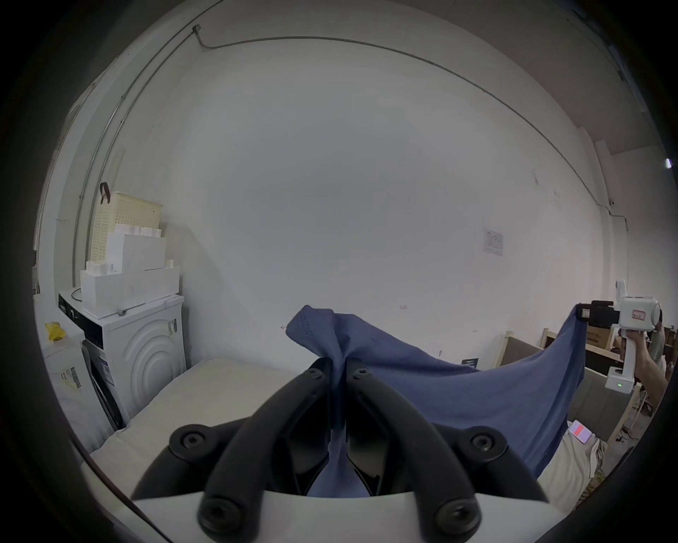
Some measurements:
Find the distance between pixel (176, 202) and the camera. 37.4 inches
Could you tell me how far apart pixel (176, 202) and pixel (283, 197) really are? 29.0 inches
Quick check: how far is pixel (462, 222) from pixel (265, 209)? 47.5 inches
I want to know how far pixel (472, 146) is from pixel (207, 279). 79.9 inches
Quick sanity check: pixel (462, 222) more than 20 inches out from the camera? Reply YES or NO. YES
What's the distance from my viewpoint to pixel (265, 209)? 39.7 inches
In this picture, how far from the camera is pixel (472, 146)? 43.3 inches
